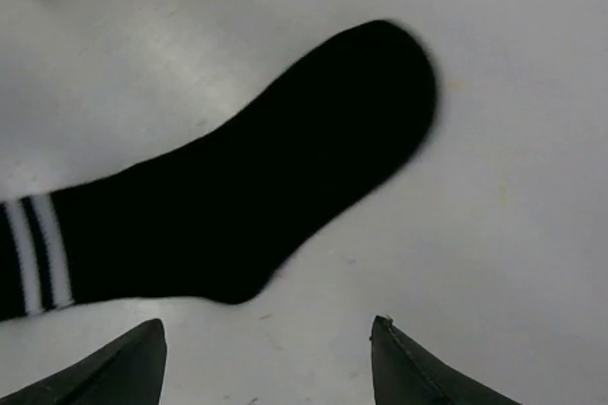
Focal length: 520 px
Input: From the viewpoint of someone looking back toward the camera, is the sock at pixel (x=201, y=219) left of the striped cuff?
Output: yes
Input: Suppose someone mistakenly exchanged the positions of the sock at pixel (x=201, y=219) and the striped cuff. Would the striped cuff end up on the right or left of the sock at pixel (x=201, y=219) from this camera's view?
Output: right
